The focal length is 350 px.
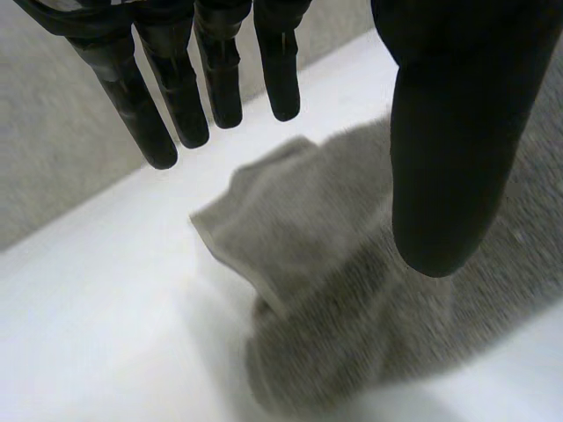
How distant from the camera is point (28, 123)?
2.011 ft

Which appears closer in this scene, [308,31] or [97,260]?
[97,260]

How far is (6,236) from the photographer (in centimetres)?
64.3

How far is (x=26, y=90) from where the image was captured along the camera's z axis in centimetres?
60.0

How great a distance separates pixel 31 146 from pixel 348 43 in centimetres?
76.3

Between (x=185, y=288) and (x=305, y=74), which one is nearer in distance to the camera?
(x=185, y=288)

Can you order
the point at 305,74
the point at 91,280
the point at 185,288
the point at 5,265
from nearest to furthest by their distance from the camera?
the point at 185,288, the point at 91,280, the point at 5,265, the point at 305,74

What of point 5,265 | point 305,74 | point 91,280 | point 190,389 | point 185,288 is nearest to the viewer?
point 190,389

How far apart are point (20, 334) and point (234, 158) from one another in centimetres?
35.5

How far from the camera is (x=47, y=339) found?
36.4 cm

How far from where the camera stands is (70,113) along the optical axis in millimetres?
642

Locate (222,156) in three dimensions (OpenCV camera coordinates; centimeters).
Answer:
(-10.1, -9.7, 58.1)

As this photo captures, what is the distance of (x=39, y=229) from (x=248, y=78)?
54.3 cm

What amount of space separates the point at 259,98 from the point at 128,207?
1.337 ft

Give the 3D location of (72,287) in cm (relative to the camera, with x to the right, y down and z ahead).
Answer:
(-26.3, 9.2, 43.0)

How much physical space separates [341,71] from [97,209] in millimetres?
555

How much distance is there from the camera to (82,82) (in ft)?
2.093

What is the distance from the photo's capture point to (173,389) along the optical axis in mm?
264

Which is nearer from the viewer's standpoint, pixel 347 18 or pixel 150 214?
pixel 150 214

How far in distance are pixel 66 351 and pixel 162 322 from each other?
111 mm

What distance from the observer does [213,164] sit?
566mm

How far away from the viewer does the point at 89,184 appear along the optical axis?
0.691 meters

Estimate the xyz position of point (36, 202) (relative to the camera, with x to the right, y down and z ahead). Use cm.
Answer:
(-46.8, -2.2, 65.2)
